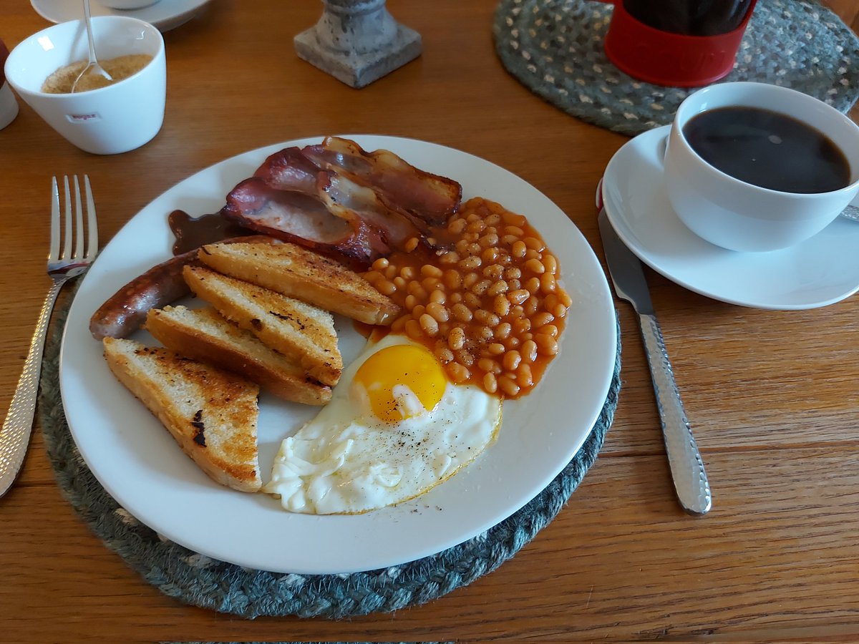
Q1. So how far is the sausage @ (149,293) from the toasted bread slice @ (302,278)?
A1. 7.8 cm

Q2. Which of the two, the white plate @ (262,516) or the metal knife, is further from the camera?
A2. the metal knife

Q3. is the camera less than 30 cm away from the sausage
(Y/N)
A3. N

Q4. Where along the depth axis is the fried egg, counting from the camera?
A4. 36.9 cm

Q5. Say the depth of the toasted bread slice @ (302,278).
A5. 41.4 cm

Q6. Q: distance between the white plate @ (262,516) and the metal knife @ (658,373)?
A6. 21.1 cm

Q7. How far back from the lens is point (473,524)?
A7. 33.4 cm

